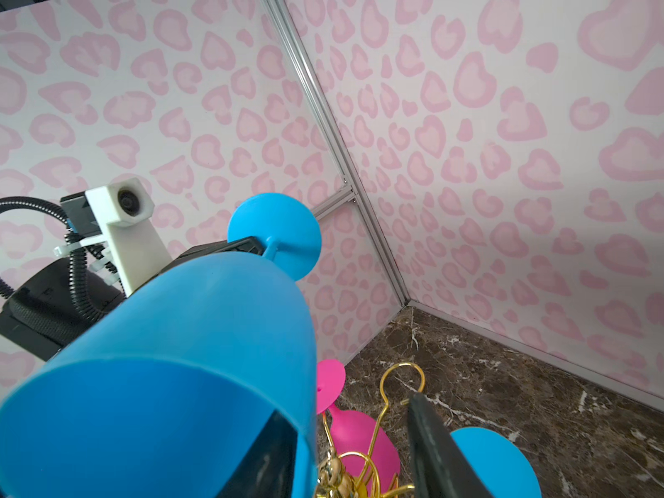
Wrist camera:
Query: Does the gap between the lens and the point at (126,45) exceed 1000 millimeters?
Result: nope
Query: Does the gap between the lens and the point at (626,123) exceed 700 millimeters?
Result: nope
Query: Does the gap between the lens and the point at (509,140) exceed 900 millimeters?
Result: nope
Query: Does the gap between the lens and the point at (274,51) exceed 300 millimeters?
Result: yep
Query: Does the gap between the lens and the point at (292,257) exceed 500 millimeters?
Result: nope
Query: Does the gap between the lens and the point at (311,162) exceed 400 millimeters?
Result: yep
Query: camera to the point at (269,106) distance pls
Use mm. Just the number.
Result: 703
Query: What's the as-the-crow-flies distance from the point at (292,257) to the point at (126,45), in mm? Just the number.
Result: 633
